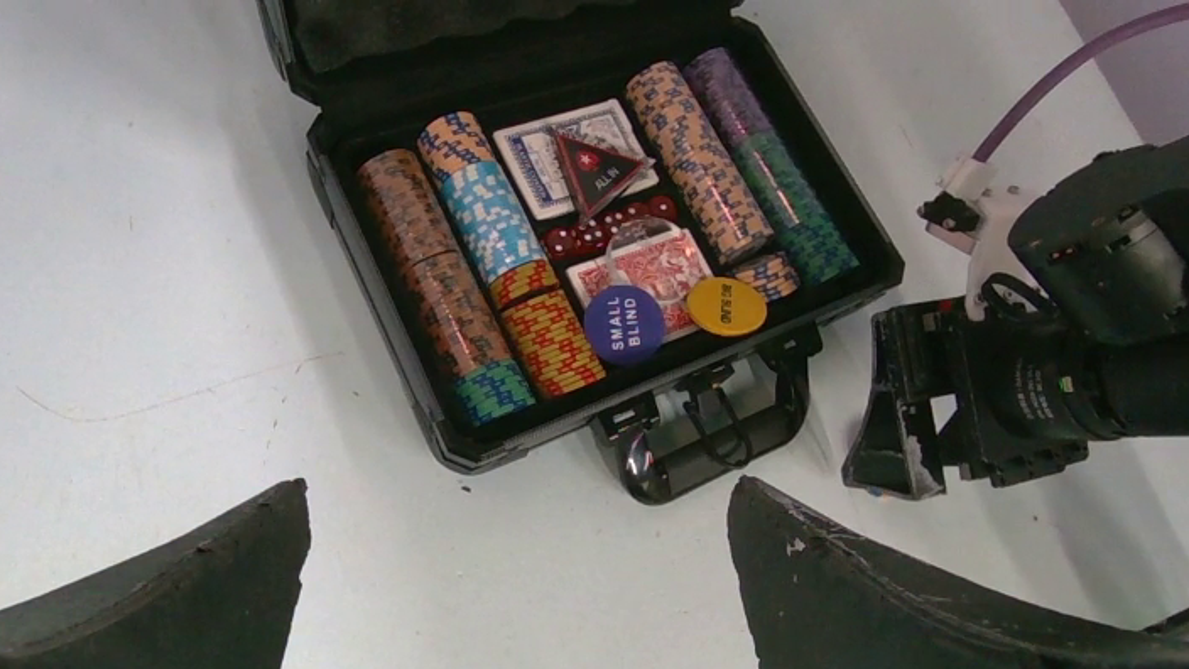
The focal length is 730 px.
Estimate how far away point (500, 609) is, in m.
0.391
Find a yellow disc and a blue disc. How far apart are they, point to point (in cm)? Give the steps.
Yellow disc: pixel (725, 303), depth ≈ 43.5 cm
Blue disc: pixel (625, 328), depth ≈ 41.9 cm
Gap across the image ≈ 6.4 cm
Depth gap = 43.5 - 41.9 = 1.6 cm
Distance = √(gap across the image² + depth gap²) = √(6.4² + 1.6²) = 6.6 cm
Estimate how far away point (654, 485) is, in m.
0.411
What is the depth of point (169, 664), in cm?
9.1
